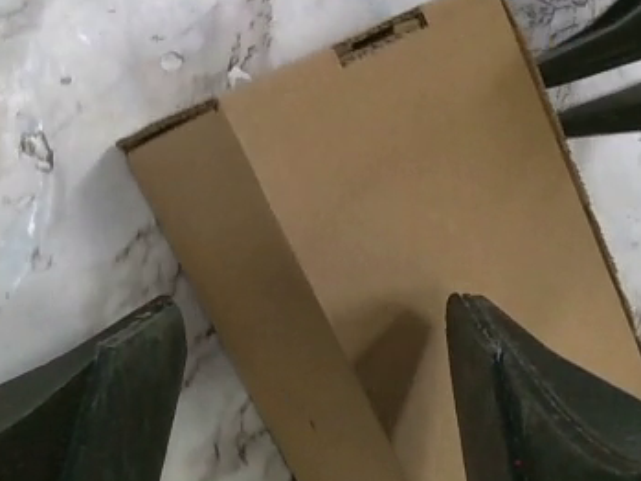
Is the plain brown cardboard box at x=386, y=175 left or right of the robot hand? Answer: right
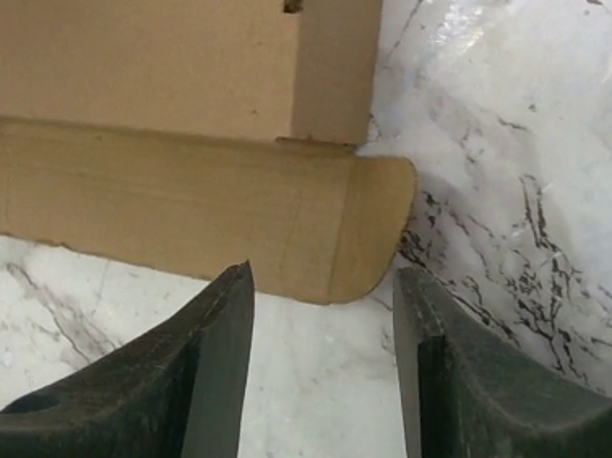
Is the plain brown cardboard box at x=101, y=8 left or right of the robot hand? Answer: left
